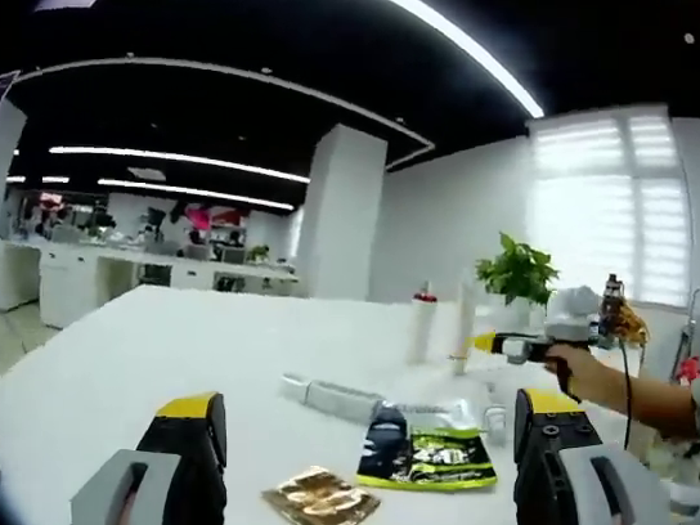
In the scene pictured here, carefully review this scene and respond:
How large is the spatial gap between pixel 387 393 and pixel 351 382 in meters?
0.06

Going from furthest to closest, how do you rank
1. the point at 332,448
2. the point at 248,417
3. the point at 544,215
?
the point at 544,215, the point at 248,417, the point at 332,448

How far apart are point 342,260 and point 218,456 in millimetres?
3146

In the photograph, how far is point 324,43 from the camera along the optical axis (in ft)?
6.18

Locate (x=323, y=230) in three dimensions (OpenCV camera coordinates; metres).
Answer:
(-0.301, -0.358, 3.091)

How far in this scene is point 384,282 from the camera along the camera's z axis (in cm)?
388.0

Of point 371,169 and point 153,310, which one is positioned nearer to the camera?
point 153,310

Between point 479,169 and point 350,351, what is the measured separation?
3.05 metres

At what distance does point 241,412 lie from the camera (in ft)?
0.80

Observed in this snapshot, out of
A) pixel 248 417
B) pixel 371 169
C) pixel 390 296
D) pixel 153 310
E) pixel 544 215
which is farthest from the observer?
pixel 390 296

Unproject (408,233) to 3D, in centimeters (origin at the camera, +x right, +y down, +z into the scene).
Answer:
(79.7, -39.7, 365.8)

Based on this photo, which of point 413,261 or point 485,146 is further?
point 413,261

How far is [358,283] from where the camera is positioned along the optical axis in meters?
3.33

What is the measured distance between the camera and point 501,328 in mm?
918

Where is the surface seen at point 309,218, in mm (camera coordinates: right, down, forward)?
(-506, -551, 3346)

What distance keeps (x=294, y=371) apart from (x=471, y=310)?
0.30 m

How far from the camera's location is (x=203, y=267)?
2183 millimetres

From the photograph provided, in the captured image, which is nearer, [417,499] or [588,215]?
[417,499]

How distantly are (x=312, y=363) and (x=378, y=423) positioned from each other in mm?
196

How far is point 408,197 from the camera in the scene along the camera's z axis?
148.46 inches

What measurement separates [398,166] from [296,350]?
405.2 cm

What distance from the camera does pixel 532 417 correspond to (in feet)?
0.23

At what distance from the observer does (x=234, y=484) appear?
13.9 centimetres
